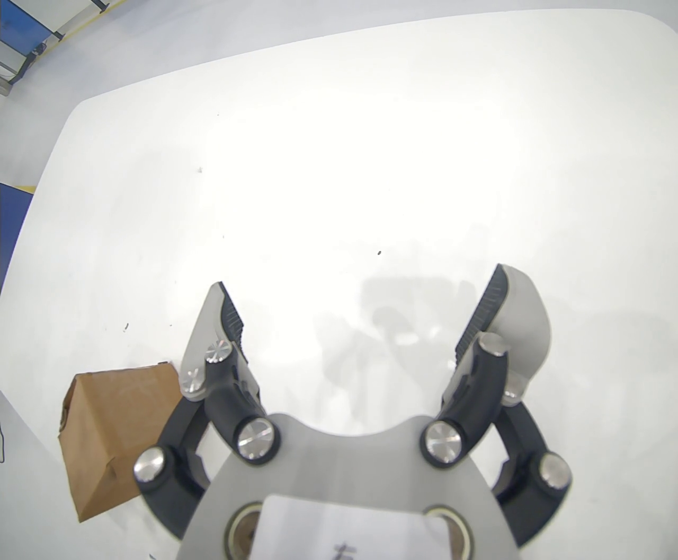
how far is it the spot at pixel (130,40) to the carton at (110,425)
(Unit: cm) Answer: roughly 348.4 cm
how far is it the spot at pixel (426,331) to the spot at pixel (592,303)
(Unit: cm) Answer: roughly 10.5 cm
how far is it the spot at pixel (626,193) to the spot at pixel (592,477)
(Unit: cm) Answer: roughly 18.3 cm
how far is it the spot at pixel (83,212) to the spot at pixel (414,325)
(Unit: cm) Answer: roughly 53.6 cm
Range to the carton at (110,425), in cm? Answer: roughly 16.3 cm
